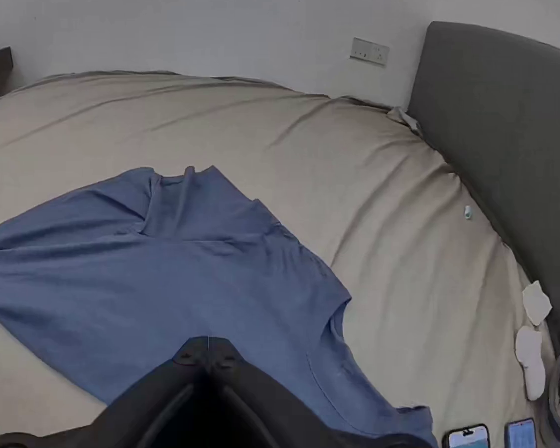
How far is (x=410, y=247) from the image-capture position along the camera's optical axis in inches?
19.21

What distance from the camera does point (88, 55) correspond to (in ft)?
3.523

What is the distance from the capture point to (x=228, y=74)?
3.984 feet

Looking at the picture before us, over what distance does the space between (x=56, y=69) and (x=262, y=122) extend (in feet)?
4.412

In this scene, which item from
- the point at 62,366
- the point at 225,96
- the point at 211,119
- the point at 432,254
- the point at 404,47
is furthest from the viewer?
the point at 404,47

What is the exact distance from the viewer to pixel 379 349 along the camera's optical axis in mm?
325

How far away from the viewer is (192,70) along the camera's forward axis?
46.97 inches

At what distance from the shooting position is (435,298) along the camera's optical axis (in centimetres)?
40.6

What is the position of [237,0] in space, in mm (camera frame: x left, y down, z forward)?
(121, -985, 988)

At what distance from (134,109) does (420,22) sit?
129.7 cm

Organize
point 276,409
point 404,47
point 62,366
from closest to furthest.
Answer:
point 276,409
point 62,366
point 404,47

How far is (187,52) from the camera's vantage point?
113.1 centimetres

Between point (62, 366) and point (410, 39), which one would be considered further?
point (410, 39)

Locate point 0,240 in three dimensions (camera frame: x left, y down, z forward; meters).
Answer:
(0.429, 0.027, 0.287)

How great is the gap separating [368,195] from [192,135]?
43.9 centimetres

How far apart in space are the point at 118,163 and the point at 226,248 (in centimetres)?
32.4

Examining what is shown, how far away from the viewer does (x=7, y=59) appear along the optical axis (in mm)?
935

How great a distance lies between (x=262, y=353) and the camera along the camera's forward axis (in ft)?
0.946

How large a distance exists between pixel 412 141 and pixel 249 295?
93.6 centimetres

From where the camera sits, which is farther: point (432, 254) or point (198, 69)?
point (198, 69)

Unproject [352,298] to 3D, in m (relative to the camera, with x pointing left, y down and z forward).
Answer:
(-0.103, 0.100, 0.376)

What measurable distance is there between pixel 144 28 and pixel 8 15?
98.4 cm

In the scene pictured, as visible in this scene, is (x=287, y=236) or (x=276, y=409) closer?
(x=276, y=409)
